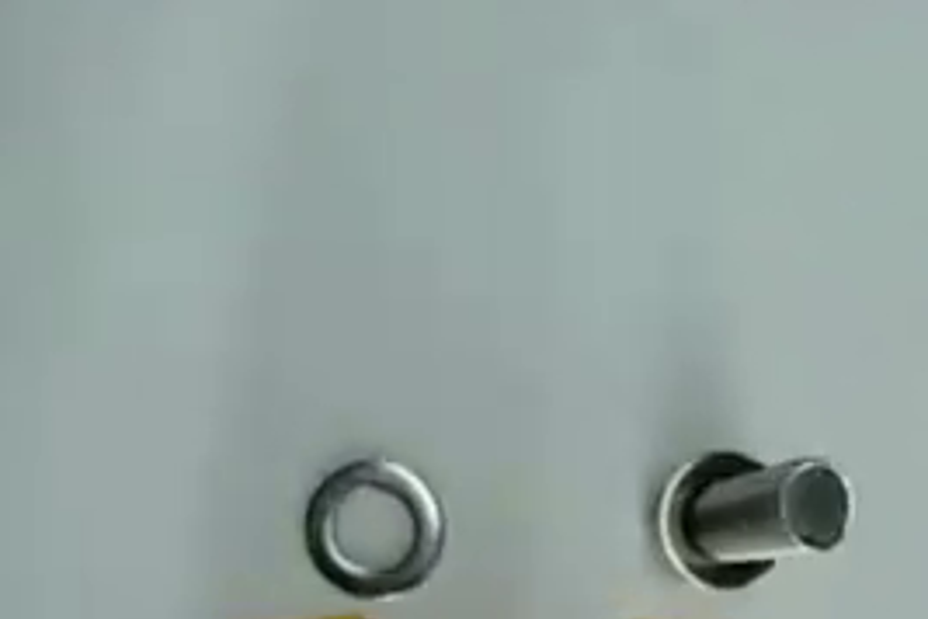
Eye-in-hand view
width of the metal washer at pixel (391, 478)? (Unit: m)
0.035
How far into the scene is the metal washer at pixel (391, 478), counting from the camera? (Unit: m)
0.187
